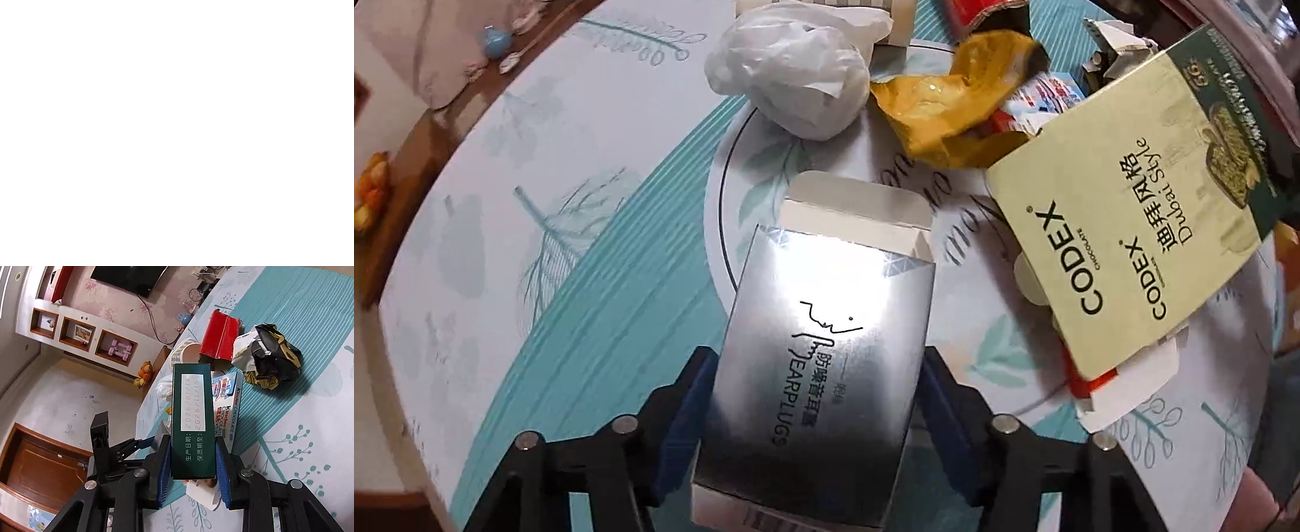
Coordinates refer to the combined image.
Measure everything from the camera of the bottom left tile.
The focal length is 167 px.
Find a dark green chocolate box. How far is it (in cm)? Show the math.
Position in the image: (193, 421)
Opposite edges: (172, 421), (213, 421)
Size in pixels = 213 - 172 = 41 px
Actual size ≈ 3.0 cm
Distance = focal length · actual size / size in pixels = 167 · 3.0 / 41 = 12.2 cm
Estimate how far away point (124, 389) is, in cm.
305.1
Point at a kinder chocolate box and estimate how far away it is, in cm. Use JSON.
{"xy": [228, 404], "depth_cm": 20.3}
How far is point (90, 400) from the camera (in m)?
2.41
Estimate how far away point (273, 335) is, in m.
0.13
